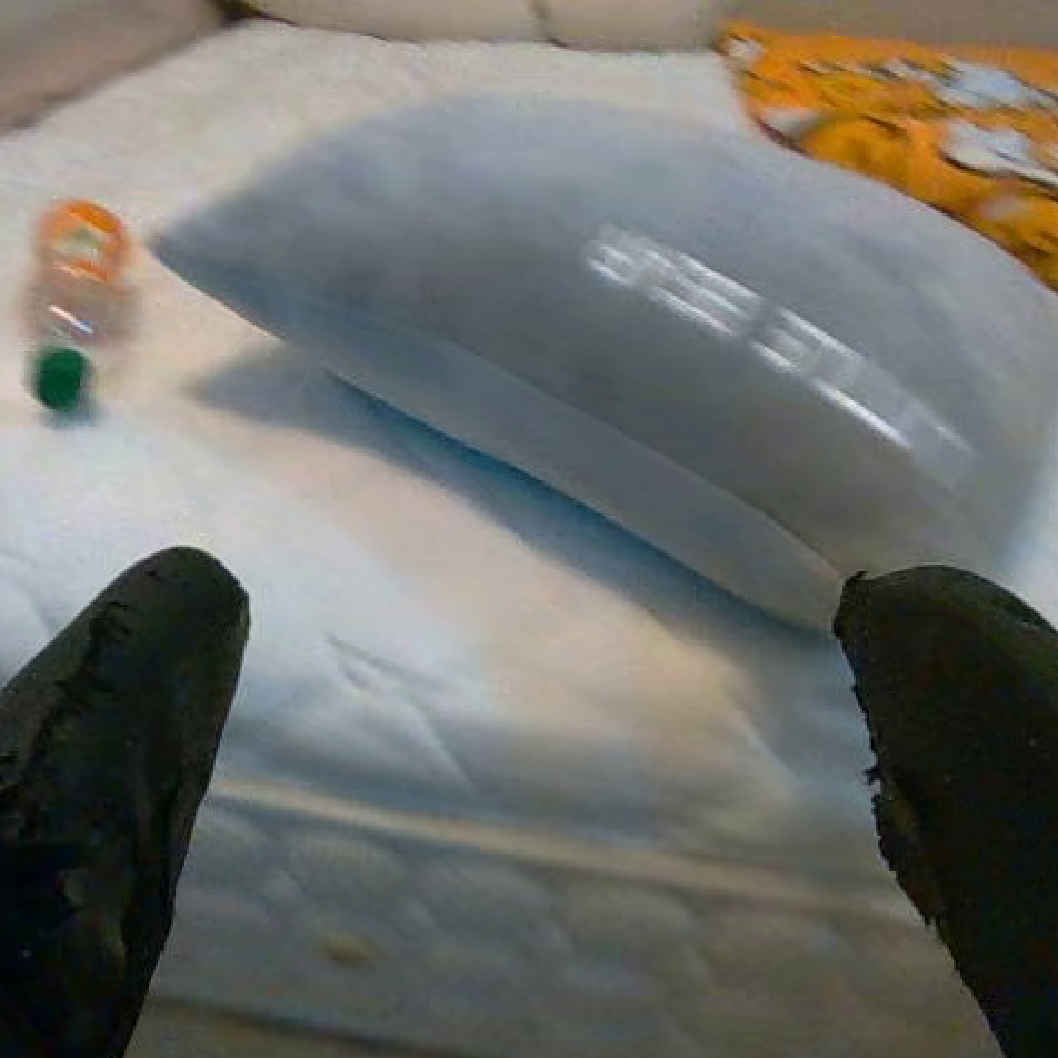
Input: Please report the distance between the lens and the bottle at (x=83, y=294).
[A] 100.6 cm
[B] 51.3 cm
Output: B
Input: Quick question, how long is the pillow at (x=739, y=345)?
[A] 21.9 cm
[B] 33.2 cm
Output: B
Input: Give me the width of the pillow at (x=739, y=345), please.
[A] 8.4 cm
[B] 17.2 cm
[C] 35.0 cm
Output: B
Input: What's the depth of the pillow at (x=739, y=345) in this frame?
[A] 278.5 cm
[B] 32.5 cm
[C] 136.0 cm
[D] 66.5 cm
Output: B
Input: I'm wondering how far the pillow at (x=739, y=345) is from the bottle at (x=83, y=294).
[A] 75.5 cm
[B] 37.4 cm
Output: B
